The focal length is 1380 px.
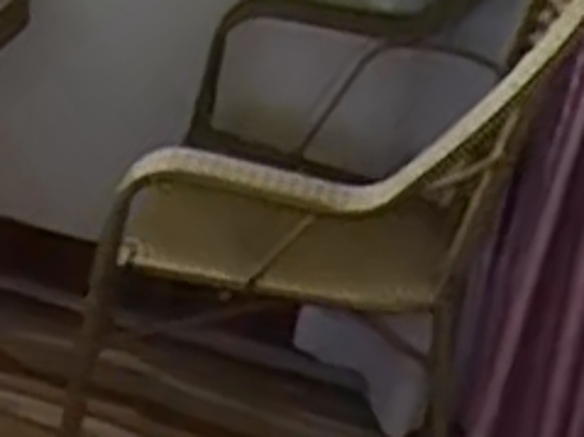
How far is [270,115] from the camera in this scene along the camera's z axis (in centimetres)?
205.9

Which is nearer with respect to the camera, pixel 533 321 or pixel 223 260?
pixel 223 260

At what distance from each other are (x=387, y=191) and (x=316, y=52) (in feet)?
1.770

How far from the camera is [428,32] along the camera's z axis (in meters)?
2.000

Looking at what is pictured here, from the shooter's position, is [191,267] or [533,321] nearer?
[191,267]

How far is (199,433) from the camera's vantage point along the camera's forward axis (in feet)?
6.482

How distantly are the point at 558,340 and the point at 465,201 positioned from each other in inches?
15.94

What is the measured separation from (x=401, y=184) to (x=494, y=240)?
457 millimetres

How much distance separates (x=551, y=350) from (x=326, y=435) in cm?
34.3

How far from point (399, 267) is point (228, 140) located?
47.7cm

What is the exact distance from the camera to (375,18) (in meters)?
2.031

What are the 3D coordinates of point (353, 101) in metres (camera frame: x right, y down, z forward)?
(0.088, -0.171, 2.032)

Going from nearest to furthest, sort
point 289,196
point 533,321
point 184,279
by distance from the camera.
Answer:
point 289,196 < point 184,279 < point 533,321

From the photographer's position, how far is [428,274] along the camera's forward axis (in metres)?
1.746

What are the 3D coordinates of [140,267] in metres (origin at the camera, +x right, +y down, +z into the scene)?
(-0.188, 0.061, 1.705)

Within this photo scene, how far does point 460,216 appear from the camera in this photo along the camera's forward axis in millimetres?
1717

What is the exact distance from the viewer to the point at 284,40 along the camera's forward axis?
2.018 m

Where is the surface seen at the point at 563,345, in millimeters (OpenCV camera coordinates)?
(384, 181, 2023)

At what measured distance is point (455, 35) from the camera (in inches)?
77.22

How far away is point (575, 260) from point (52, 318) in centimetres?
93.5

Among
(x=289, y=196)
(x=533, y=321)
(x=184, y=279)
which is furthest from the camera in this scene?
(x=533, y=321)

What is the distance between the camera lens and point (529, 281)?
77.86 inches

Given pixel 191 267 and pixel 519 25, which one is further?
pixel 519 25
